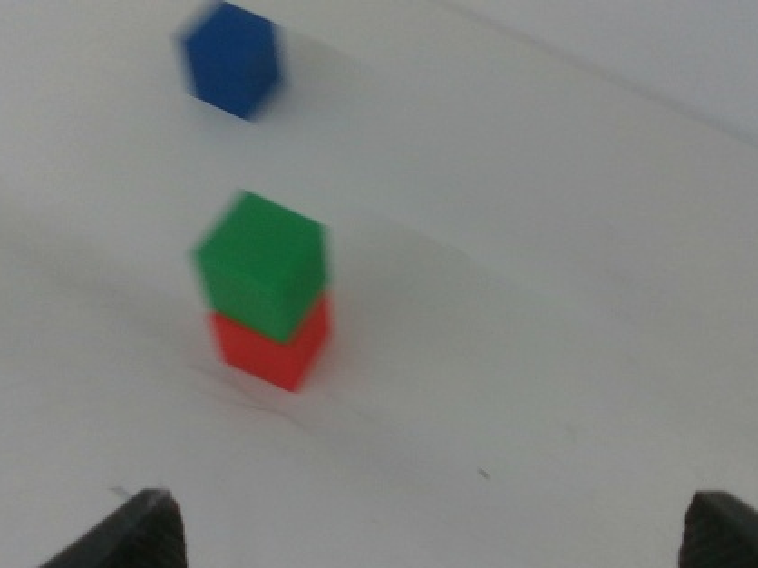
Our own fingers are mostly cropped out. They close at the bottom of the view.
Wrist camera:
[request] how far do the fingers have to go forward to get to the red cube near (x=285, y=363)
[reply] 33.3cm.
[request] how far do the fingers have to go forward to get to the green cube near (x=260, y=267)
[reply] 29.1cm.
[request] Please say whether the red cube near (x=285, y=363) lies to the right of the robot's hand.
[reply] No.
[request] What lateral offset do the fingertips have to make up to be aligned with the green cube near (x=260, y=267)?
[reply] 7.2cm to the left.
